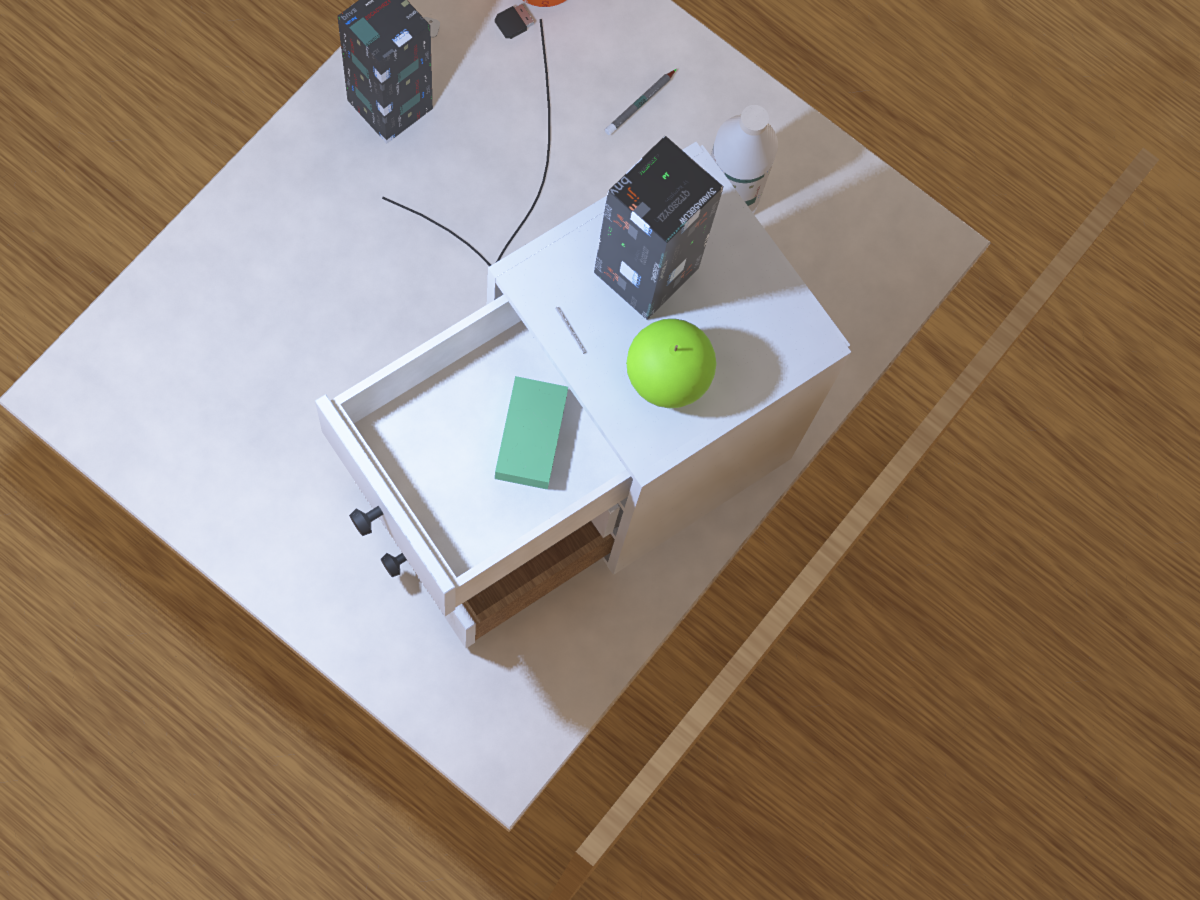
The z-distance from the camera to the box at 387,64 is 2.20 metres.
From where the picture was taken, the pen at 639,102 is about 2.41 metres away.
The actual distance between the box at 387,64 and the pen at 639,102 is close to 0.34 metres.
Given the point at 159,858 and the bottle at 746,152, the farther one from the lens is the point at 159,858.
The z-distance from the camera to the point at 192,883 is 2.79 metres.
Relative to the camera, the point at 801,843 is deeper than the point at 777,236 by 0.47 metres.
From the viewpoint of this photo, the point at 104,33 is 3.13 metres away.
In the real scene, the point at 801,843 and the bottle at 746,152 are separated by 1.08 metres, point to point.
